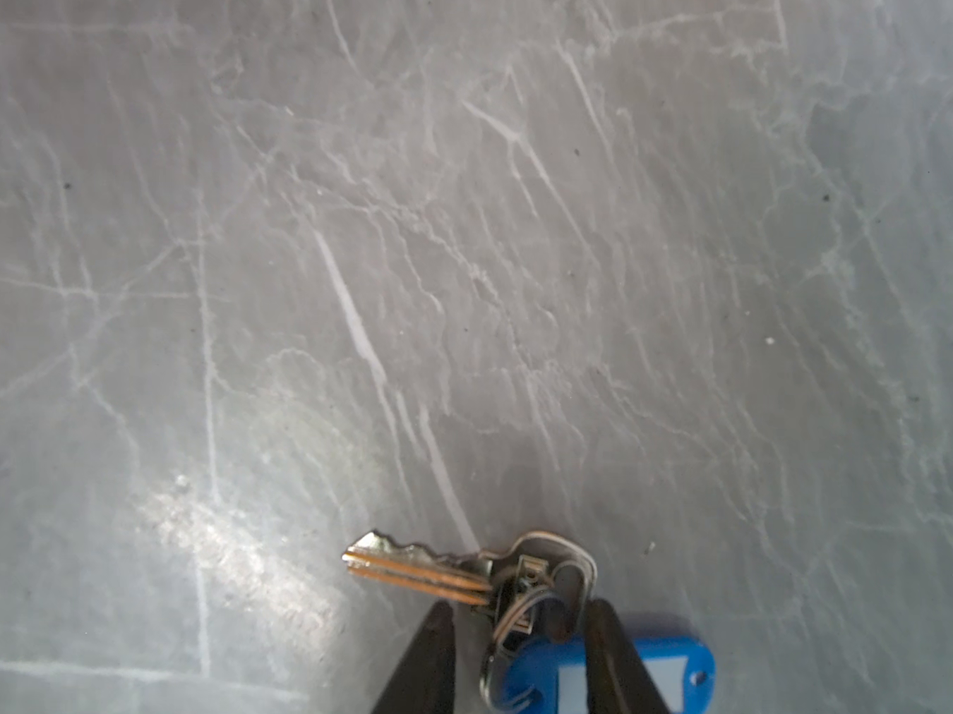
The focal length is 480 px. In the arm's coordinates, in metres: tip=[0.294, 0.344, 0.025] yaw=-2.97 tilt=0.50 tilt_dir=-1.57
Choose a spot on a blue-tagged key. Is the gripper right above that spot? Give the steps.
Blue-tagged key: pixel (547, 674)
Where the gripper would land: (511, 605)
Gap right in the picture ≈ 0.008 m
Gap up in the picture ≈ -0.014 m
Picture right, in the arm's axes = (cos(yaw), sin(yaw)) = (cos(-2.97), sin(-2.97)) = (-0.985, -0.171)
Picture up, in the arm's axes = (-sin(yaw), cos(yaw)) = (0.171, -0.985)
Move = gap right × picture right + gap up × picture up = 0.008 × (-0.985, -0.171) + (-0.014) × (0.171, -0.985) = (-0.010, 0.012) m
Target = tip + move = (0.294, 0.344) + (-0.010, 0.012) = (0.284, 0.356) m
Distance to move = √((-0.010)² + 0.012²) = 0.016 m
Lined up (within 0.02 m)? 0.016 < 0.02, so yes
